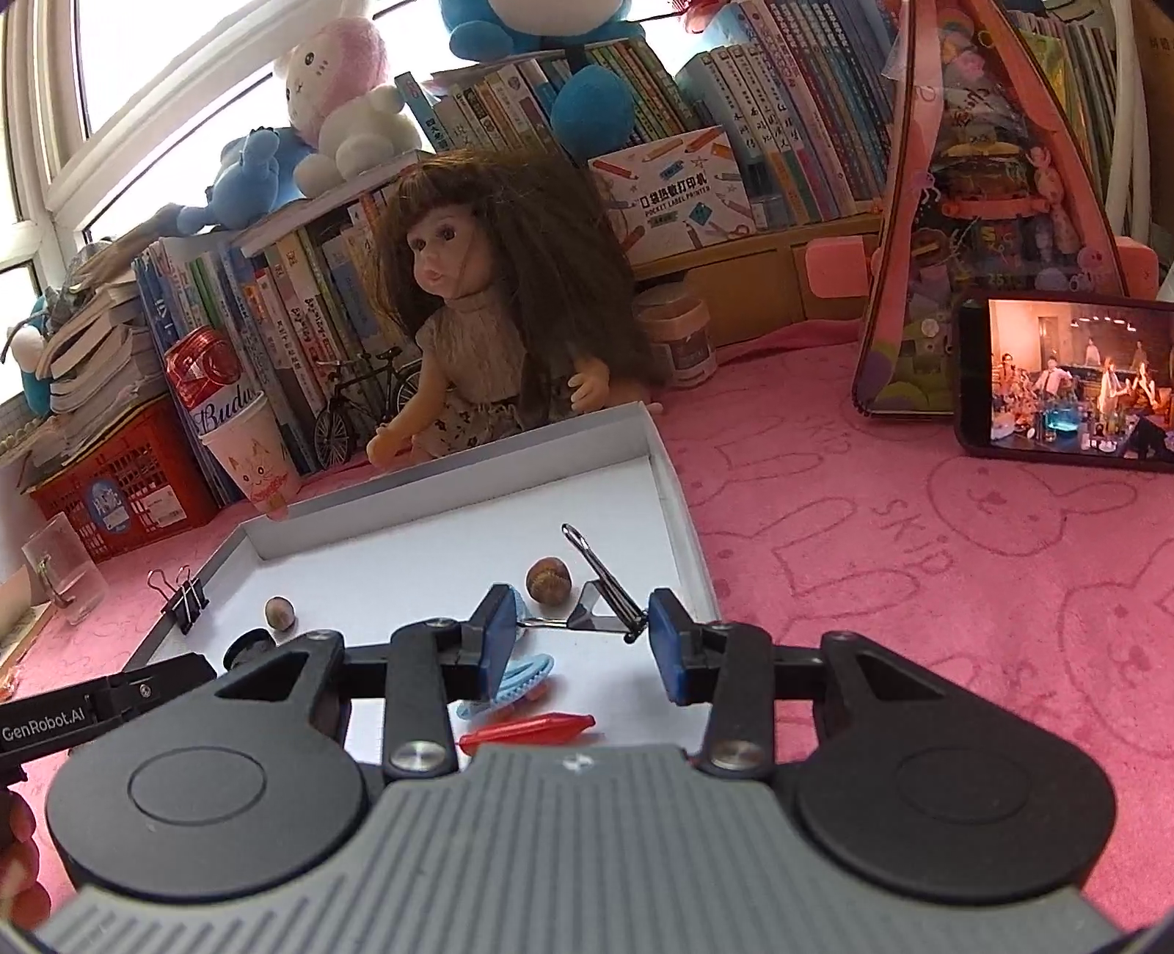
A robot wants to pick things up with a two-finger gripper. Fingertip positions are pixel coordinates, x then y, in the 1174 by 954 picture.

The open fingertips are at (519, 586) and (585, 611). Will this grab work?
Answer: Yes

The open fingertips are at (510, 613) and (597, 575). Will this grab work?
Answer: Yes

